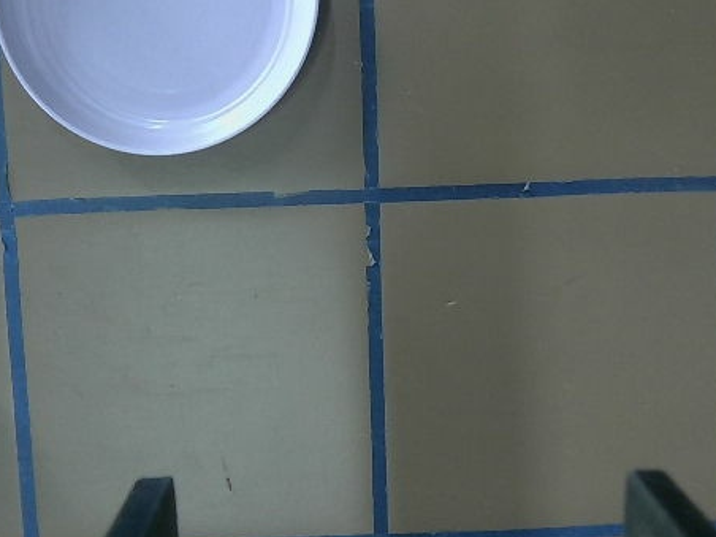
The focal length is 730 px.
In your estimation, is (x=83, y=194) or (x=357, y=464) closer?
(x=83, y=194)

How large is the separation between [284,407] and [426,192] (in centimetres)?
17.5

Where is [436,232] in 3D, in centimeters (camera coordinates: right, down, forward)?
(5.2, -2.4, 48.8)

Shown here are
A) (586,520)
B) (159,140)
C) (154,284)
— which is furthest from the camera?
(586,520)

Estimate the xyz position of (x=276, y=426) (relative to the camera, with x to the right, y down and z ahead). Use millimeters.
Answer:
(-56, 108, 506)

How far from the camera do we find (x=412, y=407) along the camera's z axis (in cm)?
50.6

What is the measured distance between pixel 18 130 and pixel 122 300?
0.13 m

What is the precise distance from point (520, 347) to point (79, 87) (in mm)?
334

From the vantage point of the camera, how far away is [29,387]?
19.60 inches

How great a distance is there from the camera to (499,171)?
1.583 ft

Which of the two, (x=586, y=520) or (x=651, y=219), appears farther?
(x=586, y=520)

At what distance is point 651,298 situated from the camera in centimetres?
49.9

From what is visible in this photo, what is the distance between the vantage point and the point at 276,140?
475 millimetres

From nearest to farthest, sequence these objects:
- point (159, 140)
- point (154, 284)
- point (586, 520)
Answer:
point (159, 140)
point (154, 284)
point (586, 520)

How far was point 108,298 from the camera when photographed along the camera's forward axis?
489 mm

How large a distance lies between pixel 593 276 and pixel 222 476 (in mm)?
285

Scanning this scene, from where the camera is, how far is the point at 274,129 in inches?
18.66

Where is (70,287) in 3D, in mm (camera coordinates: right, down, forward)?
(-192, 13, 487)

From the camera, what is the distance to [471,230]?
488 mm

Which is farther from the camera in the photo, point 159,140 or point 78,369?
point 78,369

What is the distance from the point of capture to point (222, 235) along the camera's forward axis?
1.588ft

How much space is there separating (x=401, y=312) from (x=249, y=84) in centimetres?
18.0

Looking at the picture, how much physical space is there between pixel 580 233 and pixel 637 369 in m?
0.10
